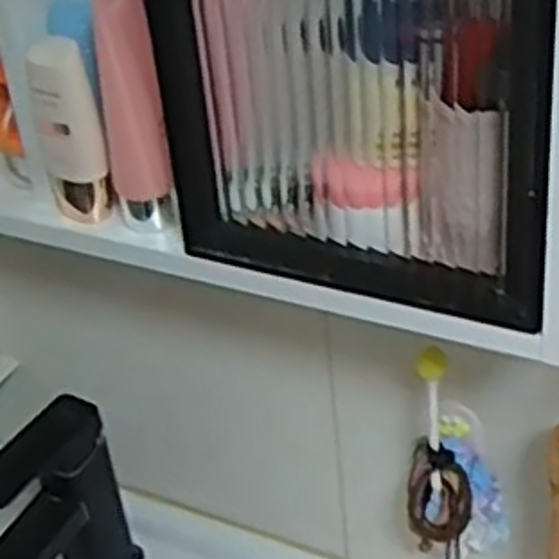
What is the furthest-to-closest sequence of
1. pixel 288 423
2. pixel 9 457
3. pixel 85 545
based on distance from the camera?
pixel 288 423
pixel 85 545
pixel 9 457

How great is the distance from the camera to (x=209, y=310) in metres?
0.92

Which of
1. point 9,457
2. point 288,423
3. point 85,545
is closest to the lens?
point 9,457

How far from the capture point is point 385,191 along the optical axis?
1.627 ft

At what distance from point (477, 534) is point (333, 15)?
0.37 meters

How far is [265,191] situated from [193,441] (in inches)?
14.27

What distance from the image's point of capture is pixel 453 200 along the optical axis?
47.7 cm

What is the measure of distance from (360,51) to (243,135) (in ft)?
0.39

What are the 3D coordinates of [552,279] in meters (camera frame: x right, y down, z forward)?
(0.125, 0.000, 0.459)

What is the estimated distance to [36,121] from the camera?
1.896ft

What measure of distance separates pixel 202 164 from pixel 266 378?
44.3 centimetres

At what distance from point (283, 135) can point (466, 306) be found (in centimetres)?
19.9

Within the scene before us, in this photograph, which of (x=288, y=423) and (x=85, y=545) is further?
(x=288, y=423)

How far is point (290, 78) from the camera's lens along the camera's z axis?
624mm

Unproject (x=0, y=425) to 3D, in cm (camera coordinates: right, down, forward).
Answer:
(-23.9, 12.2, 91.8)

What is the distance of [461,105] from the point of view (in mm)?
446

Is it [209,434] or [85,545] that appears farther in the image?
[209,434]

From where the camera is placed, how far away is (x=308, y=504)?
96.5 cm

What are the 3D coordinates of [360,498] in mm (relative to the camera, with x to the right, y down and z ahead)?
(63, 164, 793)

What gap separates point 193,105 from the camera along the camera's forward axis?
51.6 centimetres

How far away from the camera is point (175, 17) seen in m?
0.49

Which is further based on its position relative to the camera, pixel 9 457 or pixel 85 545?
pixel 85 545

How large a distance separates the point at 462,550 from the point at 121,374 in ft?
1.15
